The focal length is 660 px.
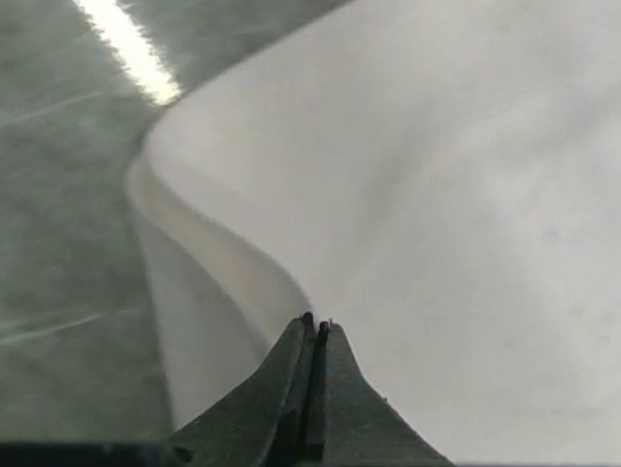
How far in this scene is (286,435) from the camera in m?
0.083

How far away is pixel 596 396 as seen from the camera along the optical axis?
30.9 cm

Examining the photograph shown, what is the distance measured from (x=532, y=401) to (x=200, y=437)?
249 millimetres

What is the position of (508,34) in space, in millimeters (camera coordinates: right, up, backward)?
(78, 78, -259)

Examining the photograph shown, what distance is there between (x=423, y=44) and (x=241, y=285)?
0.112 m

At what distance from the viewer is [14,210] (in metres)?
0.213

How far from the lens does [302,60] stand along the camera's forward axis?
0.235 metres

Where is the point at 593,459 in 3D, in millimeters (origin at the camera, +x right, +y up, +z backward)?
(140, -112, -316)

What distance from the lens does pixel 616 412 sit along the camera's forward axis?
31.6 centimetres

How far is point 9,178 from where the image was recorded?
21.1 cm

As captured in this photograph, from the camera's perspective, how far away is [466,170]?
26.4 cm

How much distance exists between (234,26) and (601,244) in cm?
18.7

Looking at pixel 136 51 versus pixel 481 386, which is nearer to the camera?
pixel 136 51

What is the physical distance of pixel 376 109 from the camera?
0.246 meters

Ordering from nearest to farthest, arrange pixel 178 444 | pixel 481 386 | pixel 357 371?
1. pixel 178 444
2. pixel 357 371
3. pixel 481 386

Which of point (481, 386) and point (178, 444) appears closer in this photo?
point (178, 444)

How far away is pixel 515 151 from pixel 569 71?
0.135ft

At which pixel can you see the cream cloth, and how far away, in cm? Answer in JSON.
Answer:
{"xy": [569, 186], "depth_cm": 28.2}
